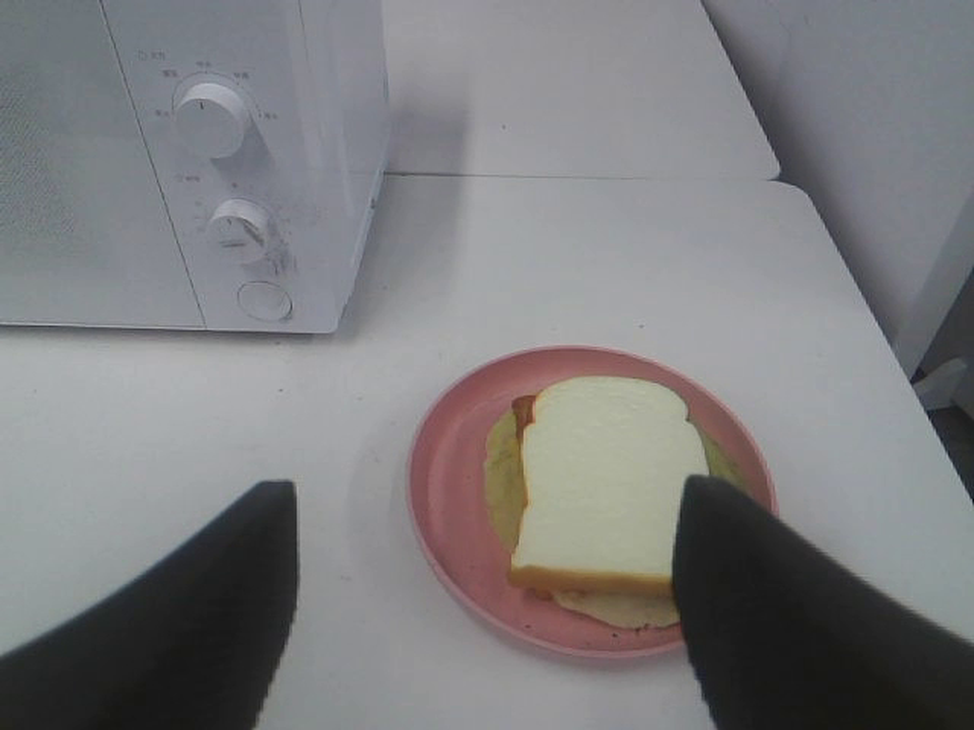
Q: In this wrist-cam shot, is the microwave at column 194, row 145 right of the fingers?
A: no
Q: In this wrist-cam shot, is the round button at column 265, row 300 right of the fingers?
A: no
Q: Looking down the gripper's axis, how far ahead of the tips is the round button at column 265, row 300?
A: ~15.6 in
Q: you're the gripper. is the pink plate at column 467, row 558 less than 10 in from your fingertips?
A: no
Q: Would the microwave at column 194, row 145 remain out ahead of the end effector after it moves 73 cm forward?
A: no
